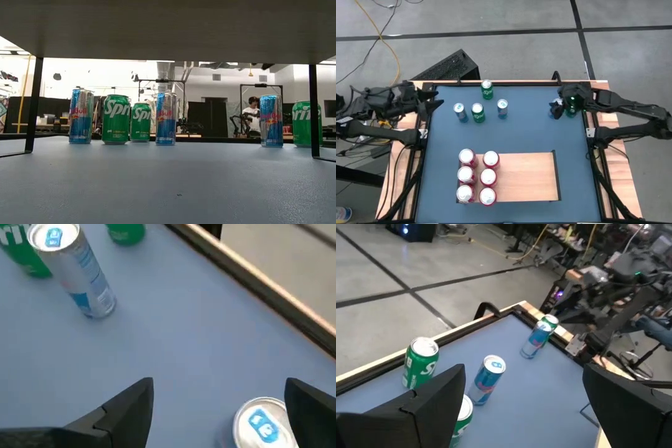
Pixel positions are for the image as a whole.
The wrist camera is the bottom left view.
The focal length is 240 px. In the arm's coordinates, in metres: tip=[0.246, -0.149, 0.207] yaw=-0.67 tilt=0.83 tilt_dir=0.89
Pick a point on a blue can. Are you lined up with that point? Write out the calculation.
Blue can: at (266, 434)
Where the gripper would land if lowered vertically: (207, 436)
Gap right in the picture ≈ 0.039 m
Gap up in the picture ≈ -0.010 m
Picture right, in the arm's axes = (cos(yaw), sin(yaw)) = (cos(-0.67), sin(-0.67)) = (0.784, -0.621)
Picture up, in the arm's axes = (-sin(yaw), cos(yaw)) = (0.621, 0.784)
Move = gap right × picture right + gap up × picture up = 0.039 × (0.784, -0.621) + (-0.010) × (0.621, 0.784) = (0.024, -0.032) m
Target = tip + move = (0.246, -0.149) + (0.024, -0.032) = (0.270, -0.181) m
Distance to move = √(0.024² + (-0.032)²) = 0.040 m
Lined up (within 0.02 m)? 0.040 ≥ 0.02, so no
